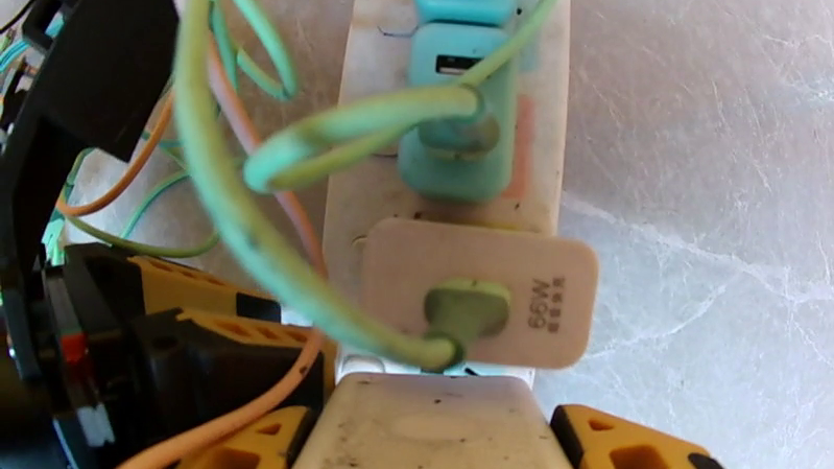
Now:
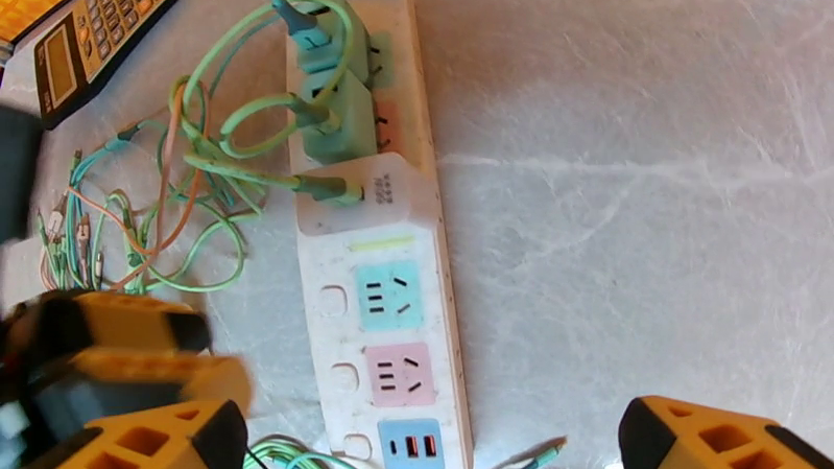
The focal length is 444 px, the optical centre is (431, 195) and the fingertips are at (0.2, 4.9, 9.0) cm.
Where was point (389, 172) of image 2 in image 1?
[566, 276]
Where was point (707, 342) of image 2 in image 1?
[730, 445]
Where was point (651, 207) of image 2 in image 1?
[737, 308]
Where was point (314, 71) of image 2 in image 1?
[447, 20]
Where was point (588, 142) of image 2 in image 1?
[707, 222]
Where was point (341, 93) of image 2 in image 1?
[502, 86]
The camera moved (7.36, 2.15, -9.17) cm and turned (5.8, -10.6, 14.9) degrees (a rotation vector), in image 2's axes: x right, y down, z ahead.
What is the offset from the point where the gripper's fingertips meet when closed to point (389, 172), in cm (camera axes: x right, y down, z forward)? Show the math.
Match in image 1: (566, 276)
Lens distortion: small
Corrected for the turn = (566, 276) rotated by (-5.8, 10.6, -14.9) degrees = (690, 279)
Shift in x = 690 - 389 = 301 px
Pixels from centre = 690 - 431 = 259 px
Depth = (focal length * move right - pixels from centre * move ahead) / shift = (444 * 7.36 - 259 * (-9.17)) / 301 = (3267.84 - (-2375.03)) / 301 = 5642.87 / 301 = 18.7 cm
Right of the camera = (x - centre x) * depth / focal length = (389 - 431) * 18.7 / 444 = -1.8 cm
Down from the camera = (y - centre y) * depth / focal length = (172 - 195) * 18.7 / 444 = -1.0 cm
Offset = (right, down, depth) - fingertips = (-1.8, -1.0, 18.7) - (0.2, 4.9, 9.0) = (-2.0, -5.9, 9.7) cm
Would closing now pinch that exact spot? no
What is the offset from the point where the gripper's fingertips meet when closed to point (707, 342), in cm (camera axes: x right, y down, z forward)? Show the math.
Match in image 1: (730, 445)
Lens distortion: too large to triangulate
Depth by eye: about 22.0 cm
Right of the camera: about 17.1 cm
Down from the camera: about 9.1 cm
Offset = (right, down, depth) - fingertips = (17.1, 9.1, 22.0) - (0.2, 4.9, 9.0) = (16.9, 4.2, 13.0) cm
Would closing now pinch that exact spot? no
